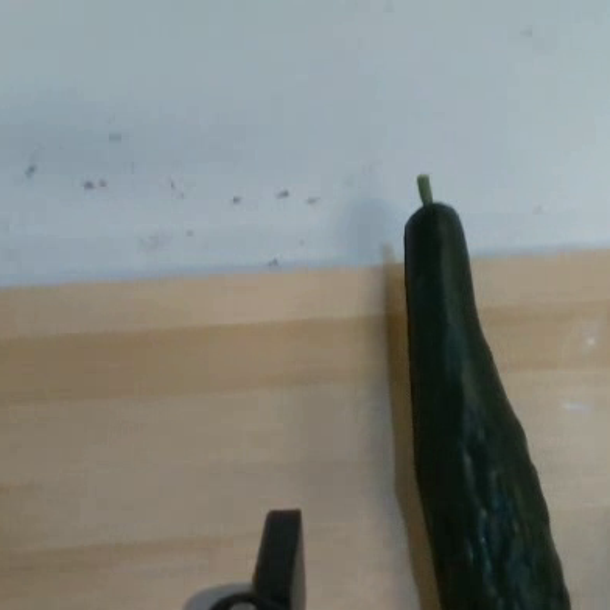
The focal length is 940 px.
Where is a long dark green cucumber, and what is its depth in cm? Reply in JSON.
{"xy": [500, 582], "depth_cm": 24.9}
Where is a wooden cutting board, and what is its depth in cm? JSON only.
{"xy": [61, 458], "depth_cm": 30.3}
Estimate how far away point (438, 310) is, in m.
0.292
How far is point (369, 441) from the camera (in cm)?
30.6
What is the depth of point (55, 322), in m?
0.324
